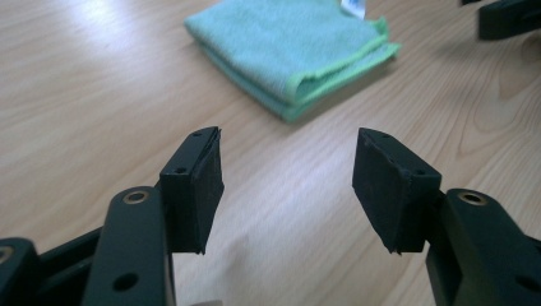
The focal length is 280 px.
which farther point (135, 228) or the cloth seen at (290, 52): The cloth seen at (290, 52).
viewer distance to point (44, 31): 239 mm.
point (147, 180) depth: 159 mm.
